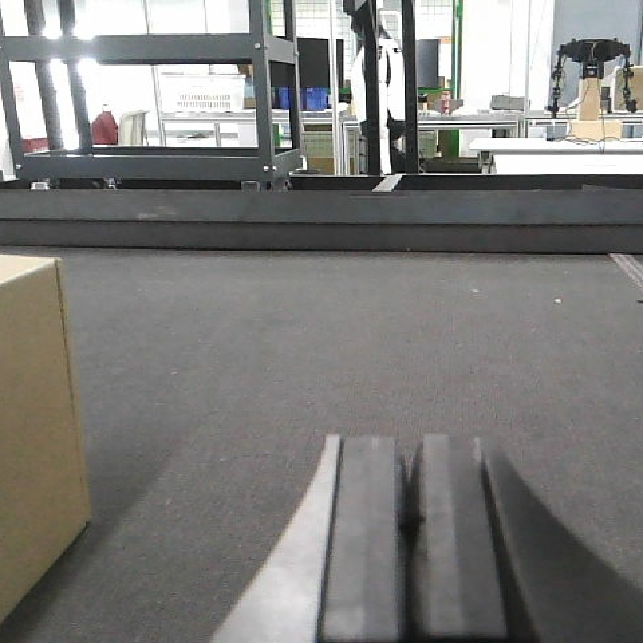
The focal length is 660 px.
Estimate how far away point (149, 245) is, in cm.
100.8
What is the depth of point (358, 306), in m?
0.742
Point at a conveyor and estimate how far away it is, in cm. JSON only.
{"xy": [509, 336], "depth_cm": 64.5}
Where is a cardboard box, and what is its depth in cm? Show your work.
Pixel: (20, 429)
Edge pixels: (32, 257), (32, 588)
Apparent size = 588 − 257 = 331 px
True size ≈ 16.0 cm
Depth = focal length × true size / apparent size = 660 × 16.0 / 331 = 31.9 cm
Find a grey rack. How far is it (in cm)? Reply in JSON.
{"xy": [148, 50], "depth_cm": 167.2}
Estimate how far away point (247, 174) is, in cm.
179.1
